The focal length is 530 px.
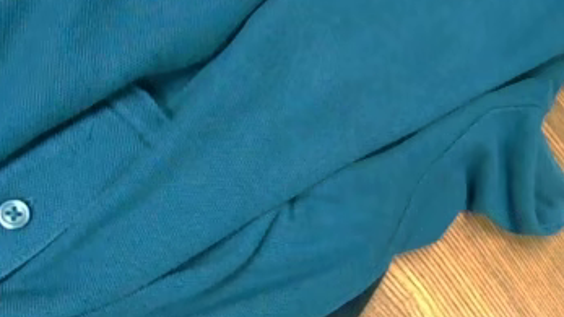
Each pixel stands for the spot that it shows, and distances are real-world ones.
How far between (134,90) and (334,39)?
0.085 metres

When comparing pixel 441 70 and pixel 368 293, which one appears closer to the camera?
pixel 441 70

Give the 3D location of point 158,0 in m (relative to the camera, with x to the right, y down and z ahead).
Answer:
(-0.046, -0.060, 0.217)

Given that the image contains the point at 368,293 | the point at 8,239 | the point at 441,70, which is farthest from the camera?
the point at 368,293

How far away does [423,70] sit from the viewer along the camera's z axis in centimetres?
23.6

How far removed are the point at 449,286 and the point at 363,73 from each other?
0.127m

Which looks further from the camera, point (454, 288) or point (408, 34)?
point (454, 288)

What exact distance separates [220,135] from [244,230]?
0.136 feet

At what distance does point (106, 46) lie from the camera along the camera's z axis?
0.697ft

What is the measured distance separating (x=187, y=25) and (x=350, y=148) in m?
0.082

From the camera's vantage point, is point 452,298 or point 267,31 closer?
point 267,31

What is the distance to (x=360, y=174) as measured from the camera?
0.232m

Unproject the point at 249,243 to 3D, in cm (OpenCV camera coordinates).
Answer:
(-1.3, 3.7, 23.1)

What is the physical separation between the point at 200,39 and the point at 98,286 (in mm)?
106

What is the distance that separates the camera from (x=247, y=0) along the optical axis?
0.226 m

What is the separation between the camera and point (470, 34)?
0.797ft

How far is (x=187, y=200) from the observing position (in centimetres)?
22.3

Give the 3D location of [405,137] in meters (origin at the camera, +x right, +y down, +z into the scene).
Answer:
(0.056, -0.010, 0.235)

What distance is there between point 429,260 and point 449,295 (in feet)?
0.074

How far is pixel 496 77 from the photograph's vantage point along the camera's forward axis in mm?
237

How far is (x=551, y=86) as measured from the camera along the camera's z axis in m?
0.259

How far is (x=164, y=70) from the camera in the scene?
225mm

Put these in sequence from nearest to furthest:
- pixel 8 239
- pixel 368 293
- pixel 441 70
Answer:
pixel 8 239 → pixel 441 70 → pixel 368 293
